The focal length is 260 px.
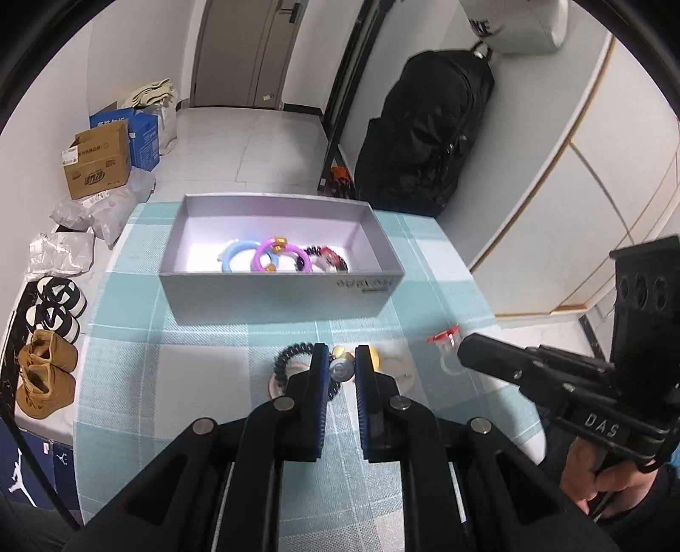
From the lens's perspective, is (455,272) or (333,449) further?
(455,272)

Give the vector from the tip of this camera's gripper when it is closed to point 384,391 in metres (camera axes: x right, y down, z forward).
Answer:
(0.016, 0.000, -0.047)

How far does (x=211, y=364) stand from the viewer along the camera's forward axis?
0.571 ft

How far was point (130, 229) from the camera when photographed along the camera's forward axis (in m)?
0.221

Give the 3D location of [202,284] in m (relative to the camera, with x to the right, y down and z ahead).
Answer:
(-0.089, -0.004, 0.154)

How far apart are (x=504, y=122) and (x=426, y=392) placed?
497 mm

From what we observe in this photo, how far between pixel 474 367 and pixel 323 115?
245.4cm

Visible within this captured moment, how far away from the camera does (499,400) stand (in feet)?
0.706

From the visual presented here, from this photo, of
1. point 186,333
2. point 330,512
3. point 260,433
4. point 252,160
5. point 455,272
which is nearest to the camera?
point 260,433

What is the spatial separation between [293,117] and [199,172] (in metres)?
1.230

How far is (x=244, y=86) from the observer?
64.54 inches

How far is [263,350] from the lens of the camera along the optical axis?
0.640 feet

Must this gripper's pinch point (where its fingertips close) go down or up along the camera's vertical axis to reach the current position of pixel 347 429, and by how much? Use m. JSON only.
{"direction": "down", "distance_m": 0.067}

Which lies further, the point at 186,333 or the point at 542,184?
the point at 542,184

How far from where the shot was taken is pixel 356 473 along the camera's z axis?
0.151 metres

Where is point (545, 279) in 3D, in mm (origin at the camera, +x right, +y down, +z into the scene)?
(636, -33, 627)

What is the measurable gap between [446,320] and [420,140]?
351mm

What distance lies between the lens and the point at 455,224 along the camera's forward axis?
52.7 cm

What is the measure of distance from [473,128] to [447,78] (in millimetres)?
110

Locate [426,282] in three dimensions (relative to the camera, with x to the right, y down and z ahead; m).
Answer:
(0.102, -0.009, 0.298)

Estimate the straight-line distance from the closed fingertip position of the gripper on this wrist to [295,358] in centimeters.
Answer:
7.8

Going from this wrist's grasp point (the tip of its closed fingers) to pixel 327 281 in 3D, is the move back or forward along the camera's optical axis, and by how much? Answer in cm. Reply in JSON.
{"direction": "forward", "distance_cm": 5.3}

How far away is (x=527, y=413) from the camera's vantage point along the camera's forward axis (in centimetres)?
21.0

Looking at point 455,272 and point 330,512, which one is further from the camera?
point 455,272

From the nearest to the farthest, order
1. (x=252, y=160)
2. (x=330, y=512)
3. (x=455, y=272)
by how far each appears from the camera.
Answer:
(x=330, y=512)
(x=455, y=272)
(x=252, y=160)

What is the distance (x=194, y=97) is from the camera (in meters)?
1.576

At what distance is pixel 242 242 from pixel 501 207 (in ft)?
1.456
